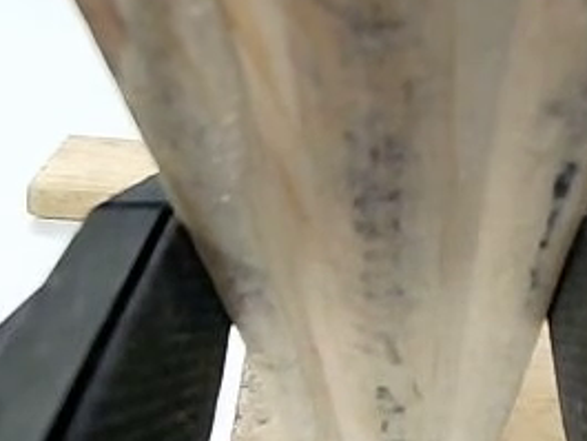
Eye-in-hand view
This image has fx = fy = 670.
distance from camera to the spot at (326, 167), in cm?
That's 6.7 cm.

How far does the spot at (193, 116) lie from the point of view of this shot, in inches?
It's about 2.7 in away.

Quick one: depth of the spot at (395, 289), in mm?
It's roughly 72 mm from the lens.

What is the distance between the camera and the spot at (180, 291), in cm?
7.1 cm from the camera.

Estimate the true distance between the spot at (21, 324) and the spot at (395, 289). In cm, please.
3.5 cm or so.

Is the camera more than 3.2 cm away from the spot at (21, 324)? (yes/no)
yes

